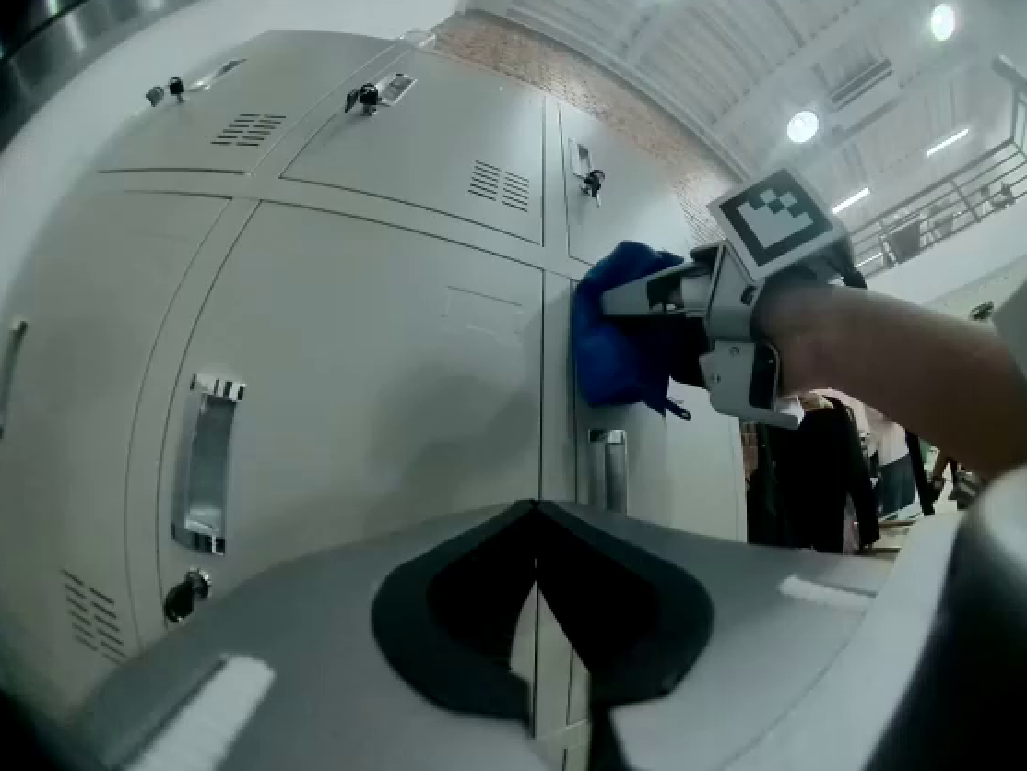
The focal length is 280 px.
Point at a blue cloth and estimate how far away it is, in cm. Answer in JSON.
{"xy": [624, 364], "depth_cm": 21.5}
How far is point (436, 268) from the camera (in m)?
0.208
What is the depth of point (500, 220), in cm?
25.5
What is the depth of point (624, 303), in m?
0.221
